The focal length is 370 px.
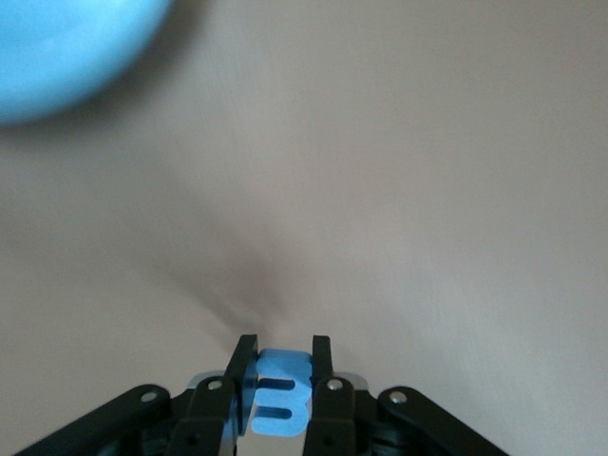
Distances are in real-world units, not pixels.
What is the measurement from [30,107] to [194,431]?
156mm

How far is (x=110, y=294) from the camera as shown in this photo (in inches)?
7.69

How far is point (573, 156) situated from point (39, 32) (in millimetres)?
277

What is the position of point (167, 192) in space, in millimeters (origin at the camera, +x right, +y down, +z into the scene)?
(-72, -21, 190)

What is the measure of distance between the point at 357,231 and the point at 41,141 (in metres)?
0.168

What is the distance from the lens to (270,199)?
0.194 meters

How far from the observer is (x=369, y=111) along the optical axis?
0.191 metres

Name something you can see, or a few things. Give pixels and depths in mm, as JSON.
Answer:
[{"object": "small chunky blue toy letter", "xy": [280, 399], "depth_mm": 145}]

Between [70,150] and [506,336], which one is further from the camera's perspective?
[506,336]

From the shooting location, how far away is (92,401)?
7.92 inches

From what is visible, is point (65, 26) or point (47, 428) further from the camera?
point (47, 428)

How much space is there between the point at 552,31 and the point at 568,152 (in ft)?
0.208

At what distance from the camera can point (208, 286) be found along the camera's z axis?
19.7cm

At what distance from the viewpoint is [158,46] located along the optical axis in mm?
181

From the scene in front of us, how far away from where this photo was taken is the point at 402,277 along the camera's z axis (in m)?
0.202

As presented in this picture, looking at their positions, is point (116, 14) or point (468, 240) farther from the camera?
point (468, 240)

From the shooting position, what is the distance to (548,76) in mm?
193

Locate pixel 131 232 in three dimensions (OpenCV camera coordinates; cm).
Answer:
(-9.2, 0.0, 19.2)
